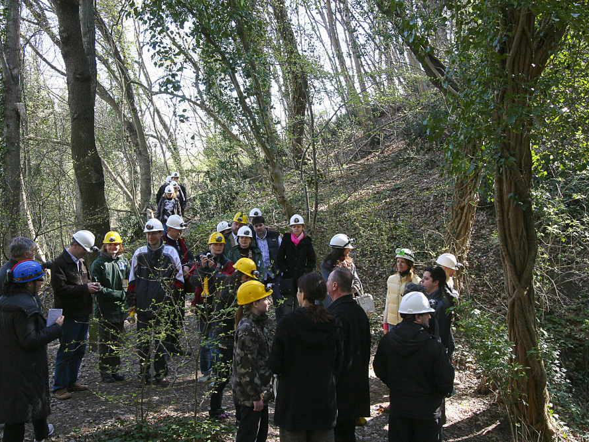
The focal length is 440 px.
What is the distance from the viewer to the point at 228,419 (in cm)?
438

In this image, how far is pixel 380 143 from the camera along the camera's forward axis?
16.9m

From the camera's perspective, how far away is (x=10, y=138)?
7497 mm

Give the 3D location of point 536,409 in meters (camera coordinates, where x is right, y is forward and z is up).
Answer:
(2.62, 4.78, -2.03)

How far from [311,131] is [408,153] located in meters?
7.85

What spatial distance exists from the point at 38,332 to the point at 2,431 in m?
1.69

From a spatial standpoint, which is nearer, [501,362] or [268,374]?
[268,374]

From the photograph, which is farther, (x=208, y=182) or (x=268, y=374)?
(x=208, y=182)

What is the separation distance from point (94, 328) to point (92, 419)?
1927mm

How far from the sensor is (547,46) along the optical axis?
434 centimetres

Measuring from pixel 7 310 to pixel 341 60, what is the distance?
17.0 meters

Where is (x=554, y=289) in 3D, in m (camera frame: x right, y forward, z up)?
(5.16, 8.83, -1.35)

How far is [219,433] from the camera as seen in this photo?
401 cm

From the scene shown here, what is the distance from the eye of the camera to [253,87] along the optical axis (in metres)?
7.95

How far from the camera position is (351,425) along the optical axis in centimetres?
349

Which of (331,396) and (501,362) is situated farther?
(501,362)

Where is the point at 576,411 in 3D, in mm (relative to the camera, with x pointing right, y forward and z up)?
(3561, 5617, -2404)

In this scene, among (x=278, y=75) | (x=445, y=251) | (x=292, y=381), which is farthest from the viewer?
(x=278, y=75)

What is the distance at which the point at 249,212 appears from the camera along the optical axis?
427 inches

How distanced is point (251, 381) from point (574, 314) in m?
7.70

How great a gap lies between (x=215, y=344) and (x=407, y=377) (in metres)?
1.75

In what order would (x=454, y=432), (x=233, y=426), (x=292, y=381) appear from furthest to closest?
(x=454, y=432) > (x=233, y=426) > (x=292, y=381)

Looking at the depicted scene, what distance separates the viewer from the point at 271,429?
14.8ft
